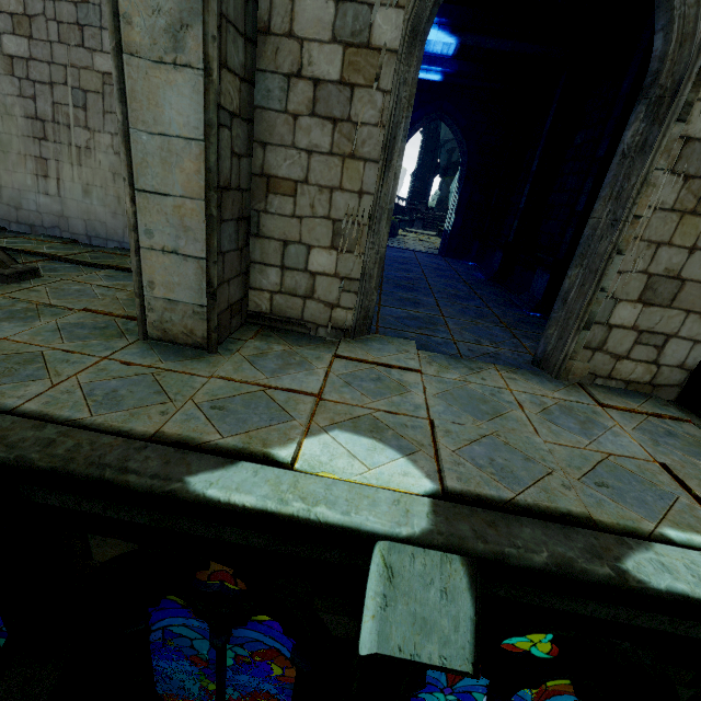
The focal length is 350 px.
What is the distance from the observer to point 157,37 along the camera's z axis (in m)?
2.82

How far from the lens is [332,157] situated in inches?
156

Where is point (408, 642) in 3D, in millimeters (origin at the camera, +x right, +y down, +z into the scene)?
(321, 1631, 1958)

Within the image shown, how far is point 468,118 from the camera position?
42.2ft

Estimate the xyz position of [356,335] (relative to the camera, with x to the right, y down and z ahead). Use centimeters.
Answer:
(8, -20, 480)

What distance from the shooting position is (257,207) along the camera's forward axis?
4246mm

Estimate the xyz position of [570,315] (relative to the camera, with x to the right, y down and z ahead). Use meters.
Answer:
(2.81, -0.44, 4.49)

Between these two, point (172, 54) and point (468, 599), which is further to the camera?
point (172, 54)

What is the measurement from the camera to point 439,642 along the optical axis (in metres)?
1.96

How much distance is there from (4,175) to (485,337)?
990 cm

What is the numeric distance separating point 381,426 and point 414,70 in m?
3.76

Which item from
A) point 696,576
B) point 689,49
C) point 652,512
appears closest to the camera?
point 696,576

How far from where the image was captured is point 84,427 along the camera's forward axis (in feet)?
8.37

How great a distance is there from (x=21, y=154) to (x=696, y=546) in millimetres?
11294

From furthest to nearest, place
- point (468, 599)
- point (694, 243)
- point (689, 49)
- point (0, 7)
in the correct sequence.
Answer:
1. point (0, 7)
2. point (694, 243)
3. point (689, 49)
4. point (468, 599)

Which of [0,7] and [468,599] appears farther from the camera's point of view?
[0,7]

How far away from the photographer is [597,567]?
2148 millimetres

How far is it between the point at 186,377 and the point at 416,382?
2.41 meters

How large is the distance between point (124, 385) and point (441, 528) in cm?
285

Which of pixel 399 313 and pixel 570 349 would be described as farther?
pixel 399 313

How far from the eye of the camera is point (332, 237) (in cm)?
430

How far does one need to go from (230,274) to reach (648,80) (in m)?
4.87

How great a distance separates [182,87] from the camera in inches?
115
